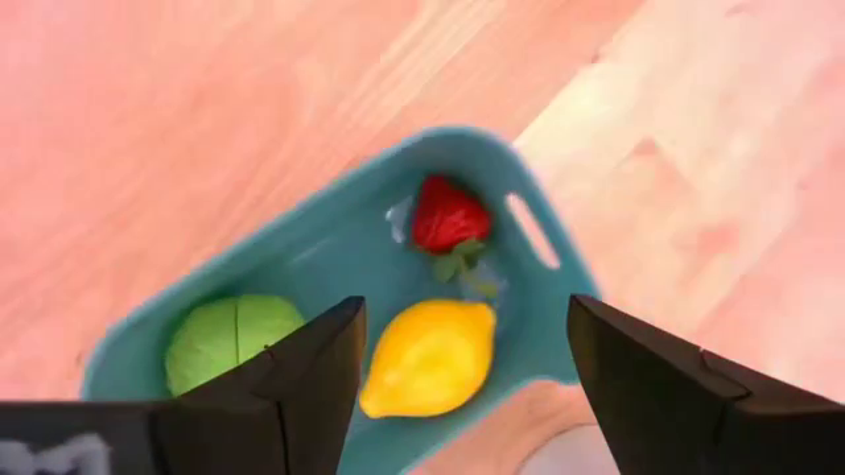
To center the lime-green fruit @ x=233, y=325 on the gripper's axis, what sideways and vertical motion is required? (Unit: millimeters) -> 78mm to the left, then 24mm down
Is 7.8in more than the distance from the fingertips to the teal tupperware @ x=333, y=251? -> yes
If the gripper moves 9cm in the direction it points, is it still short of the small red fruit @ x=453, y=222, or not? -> no
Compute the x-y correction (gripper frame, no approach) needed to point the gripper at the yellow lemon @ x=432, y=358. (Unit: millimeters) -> 8mm to the left, then 40mm down
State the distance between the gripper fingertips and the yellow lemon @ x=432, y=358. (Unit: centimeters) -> 5.4cm
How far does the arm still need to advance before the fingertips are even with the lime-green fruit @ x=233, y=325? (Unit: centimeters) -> 3.3cm
